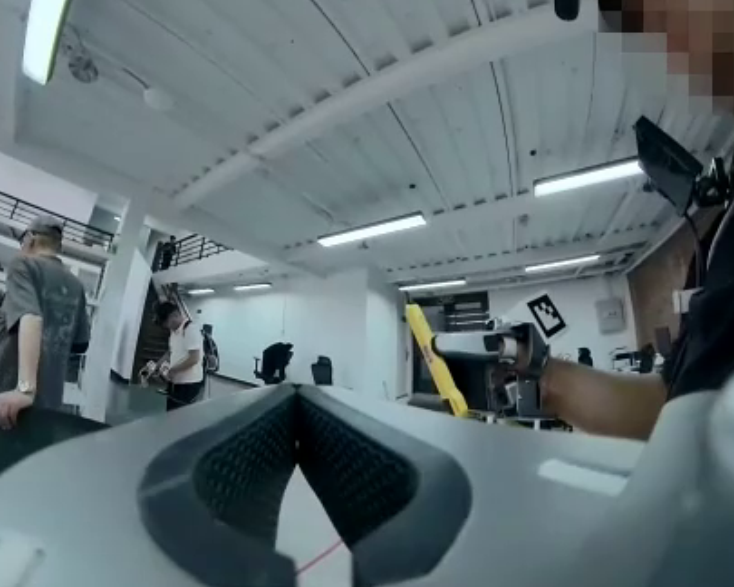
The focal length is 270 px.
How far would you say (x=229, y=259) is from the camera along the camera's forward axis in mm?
4824

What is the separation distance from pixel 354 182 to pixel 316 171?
1.351ft

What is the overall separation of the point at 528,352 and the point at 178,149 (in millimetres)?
2721

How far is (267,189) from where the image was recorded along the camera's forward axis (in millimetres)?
2626

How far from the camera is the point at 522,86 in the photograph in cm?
151.6

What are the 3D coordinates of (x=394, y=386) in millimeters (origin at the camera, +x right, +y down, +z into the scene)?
(578, 1867, 5577)

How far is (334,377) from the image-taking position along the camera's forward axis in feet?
15.907

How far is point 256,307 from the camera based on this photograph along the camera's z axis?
557.3 cm

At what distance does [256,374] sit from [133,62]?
497.9 cm

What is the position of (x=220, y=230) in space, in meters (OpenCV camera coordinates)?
(-1.965, -0.826, 3.247)

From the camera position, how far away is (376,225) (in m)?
2.651

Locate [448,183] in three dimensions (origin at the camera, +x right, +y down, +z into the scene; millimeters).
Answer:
(866, -1081, 2685)

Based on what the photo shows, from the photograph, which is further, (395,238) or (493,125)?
(395,238)

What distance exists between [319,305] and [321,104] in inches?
153.19

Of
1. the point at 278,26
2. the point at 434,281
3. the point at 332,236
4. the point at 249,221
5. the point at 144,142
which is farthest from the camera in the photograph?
the point at 434,281

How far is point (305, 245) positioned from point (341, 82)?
2.939m

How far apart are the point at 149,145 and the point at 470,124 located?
9.059ft

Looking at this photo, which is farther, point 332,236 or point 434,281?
point 434,281

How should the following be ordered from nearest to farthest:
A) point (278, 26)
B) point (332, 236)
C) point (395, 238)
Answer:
point (278, 26) → point (332, 236) → point (395, 238)

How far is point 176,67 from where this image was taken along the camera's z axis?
1.073m

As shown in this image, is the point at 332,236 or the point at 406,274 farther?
the point at 406,274

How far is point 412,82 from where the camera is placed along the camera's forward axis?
1.323 metres

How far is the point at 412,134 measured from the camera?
1.991 metres
